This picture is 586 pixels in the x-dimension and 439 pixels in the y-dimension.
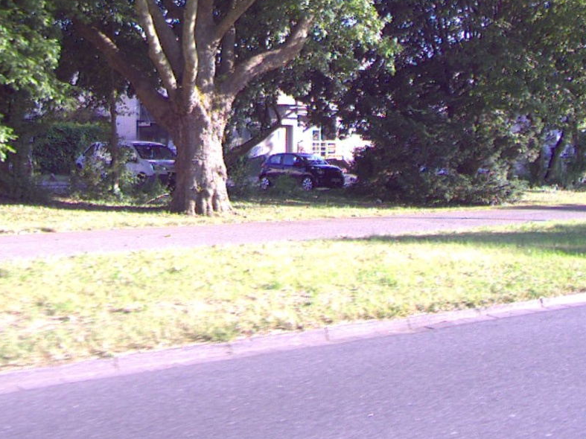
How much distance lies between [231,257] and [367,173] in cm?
1650

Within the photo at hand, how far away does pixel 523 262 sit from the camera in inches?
378

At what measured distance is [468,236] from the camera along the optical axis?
11.5 m

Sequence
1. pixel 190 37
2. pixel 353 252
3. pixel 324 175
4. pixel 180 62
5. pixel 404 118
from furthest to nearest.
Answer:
pixel 324 175 > pixel 404 118 > pixel 190 37 > pixel 180 62 > pixel 353 252

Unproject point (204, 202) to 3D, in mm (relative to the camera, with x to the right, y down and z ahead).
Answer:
(-2085, -369, 17155)

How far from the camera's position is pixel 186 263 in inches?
322

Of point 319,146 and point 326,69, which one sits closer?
point 326,69

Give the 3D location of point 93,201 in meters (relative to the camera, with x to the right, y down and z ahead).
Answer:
(-4.78, -0.38, 17.17)

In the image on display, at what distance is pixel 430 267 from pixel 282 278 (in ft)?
6.65

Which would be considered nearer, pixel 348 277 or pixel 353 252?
pixel 348 277

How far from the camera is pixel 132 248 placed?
30.2ft

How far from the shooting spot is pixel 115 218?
42.7 ft

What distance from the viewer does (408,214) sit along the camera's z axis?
15872mm

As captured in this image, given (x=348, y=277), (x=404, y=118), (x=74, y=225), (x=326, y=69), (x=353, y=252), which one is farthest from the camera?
(x=404, y=118)

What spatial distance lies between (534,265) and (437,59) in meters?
17.1

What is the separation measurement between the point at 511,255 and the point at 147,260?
4.67m

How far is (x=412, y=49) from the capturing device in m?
26.7

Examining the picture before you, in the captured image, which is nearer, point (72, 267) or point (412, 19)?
point (72, 267)

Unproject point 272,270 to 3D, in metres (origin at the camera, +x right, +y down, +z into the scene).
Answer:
(-0.24, 0.50, 7.73)

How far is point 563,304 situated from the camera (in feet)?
26.3

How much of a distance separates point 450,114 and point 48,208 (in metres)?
13.5

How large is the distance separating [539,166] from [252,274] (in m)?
28.4

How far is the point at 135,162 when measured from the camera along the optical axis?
22.5m
